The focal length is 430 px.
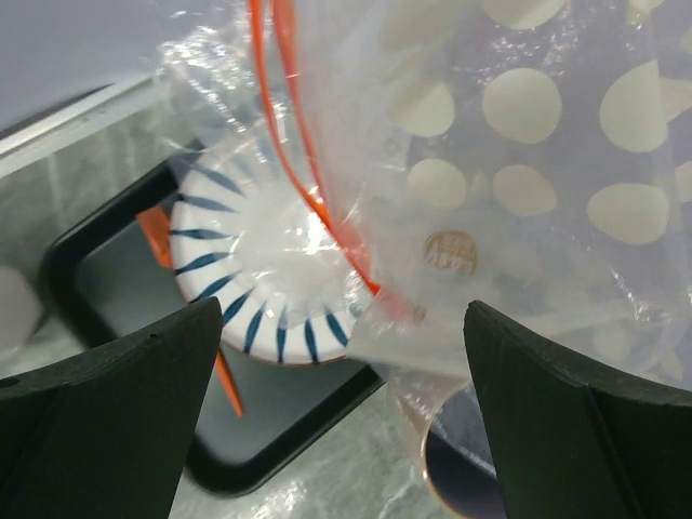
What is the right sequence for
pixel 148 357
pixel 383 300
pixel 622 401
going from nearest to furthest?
pixel 622 401 → pixel 148 357 → pixel 383 300

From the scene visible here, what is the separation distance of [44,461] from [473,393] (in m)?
0.214

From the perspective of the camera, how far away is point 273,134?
8.98 inches

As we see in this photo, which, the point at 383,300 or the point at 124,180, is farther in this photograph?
the point at 124,180

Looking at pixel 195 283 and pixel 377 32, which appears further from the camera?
pixel 195 283

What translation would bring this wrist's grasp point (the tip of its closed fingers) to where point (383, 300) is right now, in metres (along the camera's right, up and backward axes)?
(0.023, -0.007, -0.105)

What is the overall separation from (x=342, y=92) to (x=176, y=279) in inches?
8.26

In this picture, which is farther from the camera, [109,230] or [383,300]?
[109,230]

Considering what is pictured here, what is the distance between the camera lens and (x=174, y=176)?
32.4 centimetres

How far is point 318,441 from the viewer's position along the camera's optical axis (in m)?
0.344

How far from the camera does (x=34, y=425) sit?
0.065 metres

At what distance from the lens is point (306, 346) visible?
0.334m

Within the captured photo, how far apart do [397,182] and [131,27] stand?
0.240 metres

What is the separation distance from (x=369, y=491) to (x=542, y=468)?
0.299 metres

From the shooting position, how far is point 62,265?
0.321m

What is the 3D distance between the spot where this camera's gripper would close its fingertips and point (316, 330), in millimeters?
193

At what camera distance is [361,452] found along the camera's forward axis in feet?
1.137

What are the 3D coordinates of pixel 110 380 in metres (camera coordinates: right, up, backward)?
(-0.049, -0.025, -0.085)

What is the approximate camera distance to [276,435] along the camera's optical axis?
33.7cm

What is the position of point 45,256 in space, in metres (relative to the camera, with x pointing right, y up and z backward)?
(-0.229, 0.000, -0.312)

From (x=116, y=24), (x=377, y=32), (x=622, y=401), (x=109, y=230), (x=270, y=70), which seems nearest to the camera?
(x=622, y=401)

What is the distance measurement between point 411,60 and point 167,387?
0.168 metres

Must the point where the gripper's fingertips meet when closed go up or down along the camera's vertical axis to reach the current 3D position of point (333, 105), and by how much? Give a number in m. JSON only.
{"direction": "up", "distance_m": 0.094}

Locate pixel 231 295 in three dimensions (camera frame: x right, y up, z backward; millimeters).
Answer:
(-96, -30, -332)

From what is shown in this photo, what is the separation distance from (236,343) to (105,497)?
9.78 inches

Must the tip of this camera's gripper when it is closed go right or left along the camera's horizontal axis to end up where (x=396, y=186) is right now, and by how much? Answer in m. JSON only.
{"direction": "right", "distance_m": 0.027}

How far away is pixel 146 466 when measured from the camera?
9.9 centimetres
